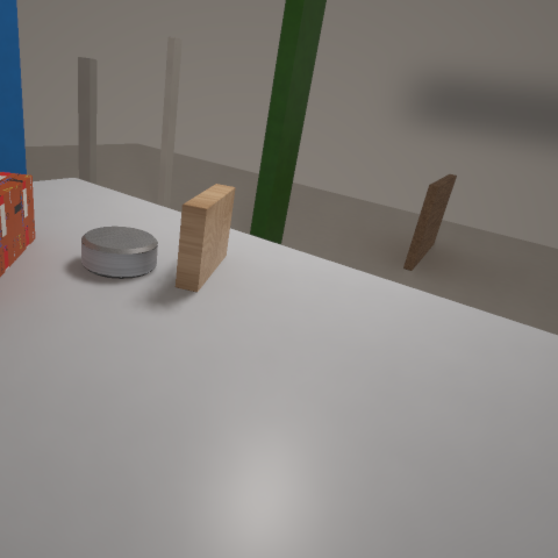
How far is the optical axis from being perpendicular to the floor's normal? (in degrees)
23 degrees
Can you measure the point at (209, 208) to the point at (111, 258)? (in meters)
0.119m
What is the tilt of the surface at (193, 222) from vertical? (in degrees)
0 degrees
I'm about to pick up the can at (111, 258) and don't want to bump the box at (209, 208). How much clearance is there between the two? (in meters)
0.036m
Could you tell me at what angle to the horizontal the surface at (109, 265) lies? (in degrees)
90 degrees
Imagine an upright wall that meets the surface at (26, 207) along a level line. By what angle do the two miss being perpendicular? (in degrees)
90 degrees
